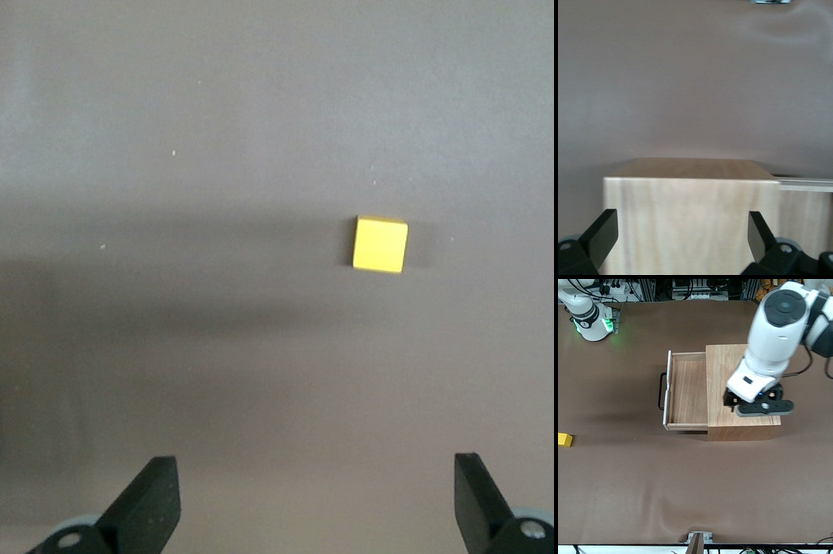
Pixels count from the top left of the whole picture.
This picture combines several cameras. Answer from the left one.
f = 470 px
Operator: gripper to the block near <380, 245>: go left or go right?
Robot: Compared with the jaws, the block near <380, 245> is off to the right.
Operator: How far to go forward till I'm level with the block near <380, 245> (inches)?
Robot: Only counting the approach direction, the block near <380, 245> is forward of the fingertip plane by 12 inches.
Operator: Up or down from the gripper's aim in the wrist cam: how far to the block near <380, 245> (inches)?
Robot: In the wrist view, the vertical jog that puts the tool tip in line with the block near <380, 245> is 3 inches up.
